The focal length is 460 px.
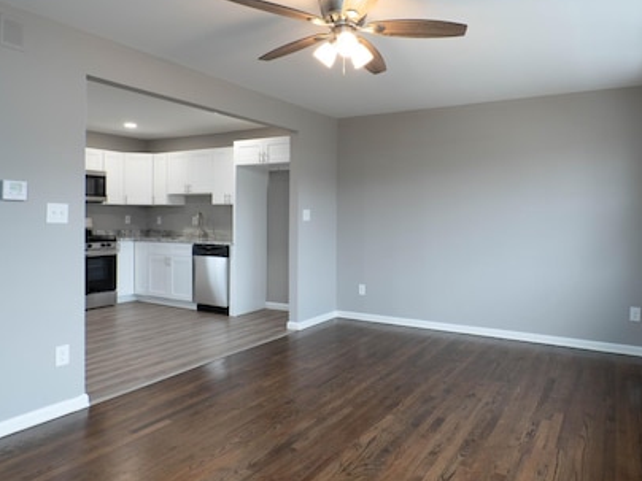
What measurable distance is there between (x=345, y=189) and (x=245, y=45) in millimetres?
2665

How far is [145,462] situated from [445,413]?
5.78 ft

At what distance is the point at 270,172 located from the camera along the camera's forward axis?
637 cm

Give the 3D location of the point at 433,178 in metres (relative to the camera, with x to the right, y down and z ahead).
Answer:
(1.26, -0.70, 4.99)

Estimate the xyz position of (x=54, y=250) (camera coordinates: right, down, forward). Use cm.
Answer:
(-163, 5, 305)

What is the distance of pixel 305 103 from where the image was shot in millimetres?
4918

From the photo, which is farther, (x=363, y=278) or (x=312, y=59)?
(x=363, y=278)

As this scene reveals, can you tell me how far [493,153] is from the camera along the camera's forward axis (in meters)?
4.59

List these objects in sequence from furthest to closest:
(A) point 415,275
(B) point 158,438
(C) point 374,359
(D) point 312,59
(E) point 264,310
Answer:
(E) point 264,310
(A) point 415,275
(C) point 374,359
(D) point 312,59
(B) point 158,438

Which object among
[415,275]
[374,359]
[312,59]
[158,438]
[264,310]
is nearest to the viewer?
[158,438]

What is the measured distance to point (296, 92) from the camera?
4.48 meters

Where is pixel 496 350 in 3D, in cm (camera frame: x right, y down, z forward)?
(168, 103, 428)

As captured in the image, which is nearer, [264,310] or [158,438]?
[158,438]

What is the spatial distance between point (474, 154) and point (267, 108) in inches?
86.5

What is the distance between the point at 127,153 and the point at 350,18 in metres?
5.78

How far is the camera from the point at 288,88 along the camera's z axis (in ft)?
14.2

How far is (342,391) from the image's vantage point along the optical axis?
3418 mm

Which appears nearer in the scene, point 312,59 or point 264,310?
point 312,59

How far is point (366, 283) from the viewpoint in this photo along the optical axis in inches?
219

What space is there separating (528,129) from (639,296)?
6.15 feet

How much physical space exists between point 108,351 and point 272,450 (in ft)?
8.34

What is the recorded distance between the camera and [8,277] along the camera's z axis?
287cm

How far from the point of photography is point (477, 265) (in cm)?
476
